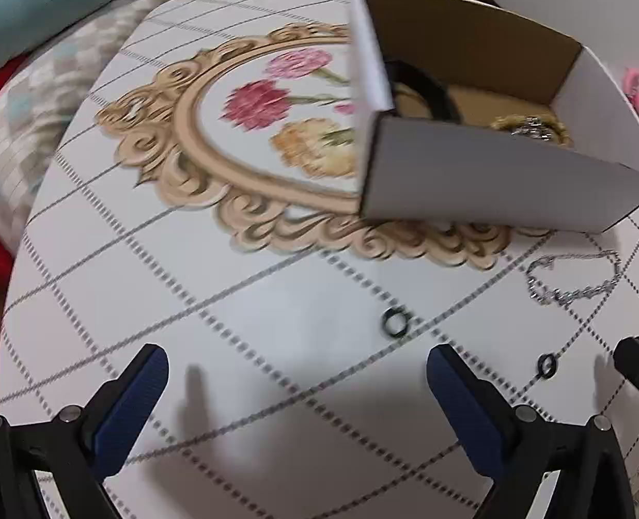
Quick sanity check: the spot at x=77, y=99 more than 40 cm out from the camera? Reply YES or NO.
NO
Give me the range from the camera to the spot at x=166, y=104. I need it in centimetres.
Roughly 18.7 cm.
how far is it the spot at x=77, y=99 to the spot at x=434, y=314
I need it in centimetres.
Somewhere around 37.3 cm.
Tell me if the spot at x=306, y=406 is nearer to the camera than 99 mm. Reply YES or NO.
NO
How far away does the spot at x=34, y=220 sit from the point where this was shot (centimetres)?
Depth: 15.5 cm.
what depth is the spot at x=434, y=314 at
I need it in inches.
Depth: 5.4 in.
